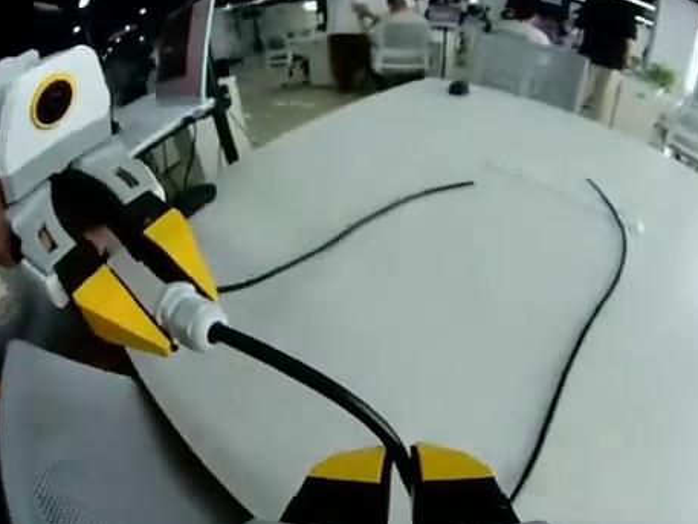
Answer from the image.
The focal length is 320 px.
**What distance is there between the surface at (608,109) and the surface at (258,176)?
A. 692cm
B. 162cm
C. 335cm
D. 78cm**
C

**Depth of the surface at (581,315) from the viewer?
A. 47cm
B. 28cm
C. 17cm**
B

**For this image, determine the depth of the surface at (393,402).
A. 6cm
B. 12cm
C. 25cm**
C

